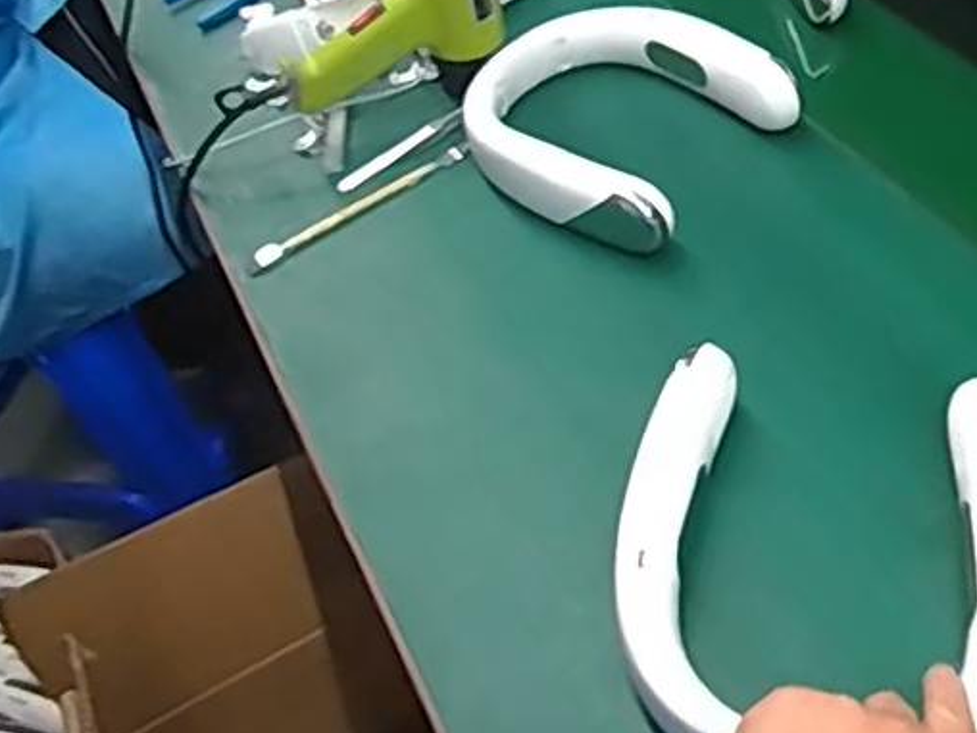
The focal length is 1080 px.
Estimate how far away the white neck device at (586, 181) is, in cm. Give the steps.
Opposite edges: (463, 121), (799, 121)
Physical size ≈ 23.3 cm
Size in the image = 799 − 463 = 336 px
Distance = focal length × physical size ÷ size in the image = 1080 × 23.3 ÷ 336 = 74.9 cm
